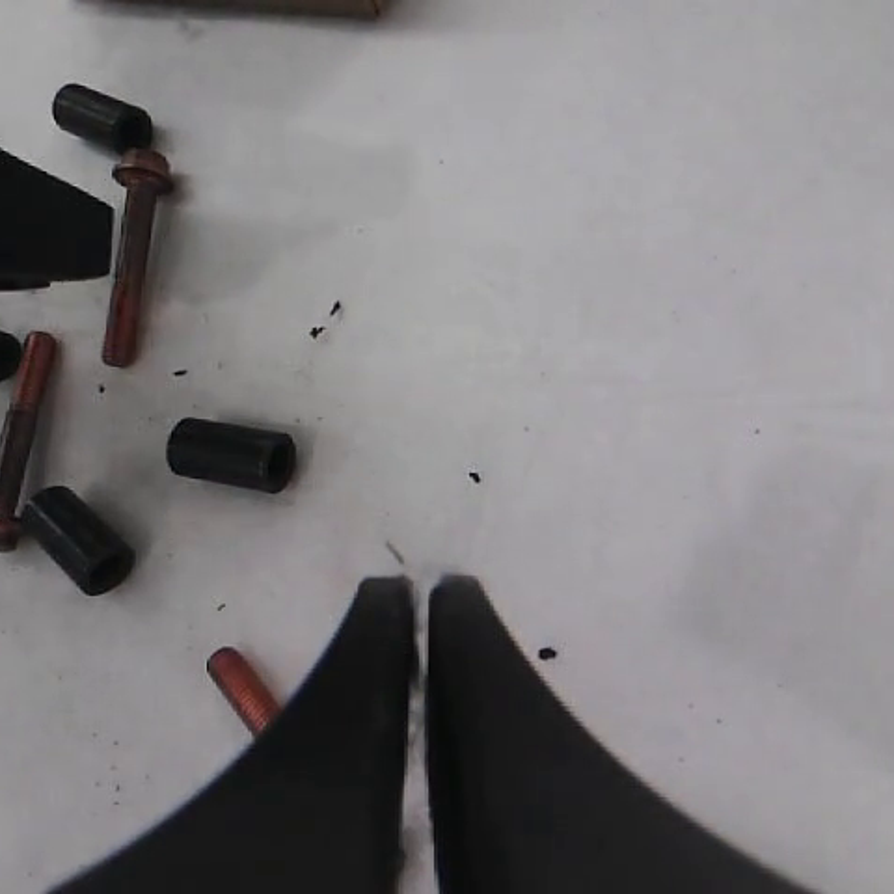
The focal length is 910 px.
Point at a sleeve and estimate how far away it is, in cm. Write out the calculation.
Pixel: (231, 457)
Opposite edges: (169, 443), (297, 466)
Apparent size = sqrt((297 - 169)**2 + (466 - 443)**2) = 130 px
Real size ~ 3.9 cm
Depth = focal length * real size / apparent size = 910 * 3.9 / 130 = 27.3 cm
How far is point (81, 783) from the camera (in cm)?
26.5
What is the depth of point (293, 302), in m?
0.29
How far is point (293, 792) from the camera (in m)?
0.07
